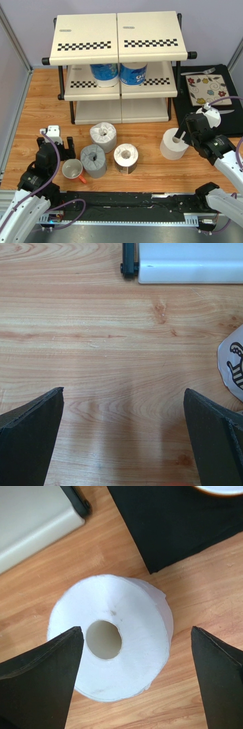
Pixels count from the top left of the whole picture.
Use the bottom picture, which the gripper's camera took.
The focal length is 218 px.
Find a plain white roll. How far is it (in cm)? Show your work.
Position in the image: (111, 637)
Endpoints: (99, 701), (118, 577)
Size in pixels = √((118 − 99)² + (701 − 577)²) = 125 px
Real size ≈ 11.3 cm
Depth = focal length × real size ÷ size in pixels = 218 × 11.3 ÷ 125 = 19.7 cm
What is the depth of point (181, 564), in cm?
27.0
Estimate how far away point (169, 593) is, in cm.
27.6
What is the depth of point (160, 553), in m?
0.263
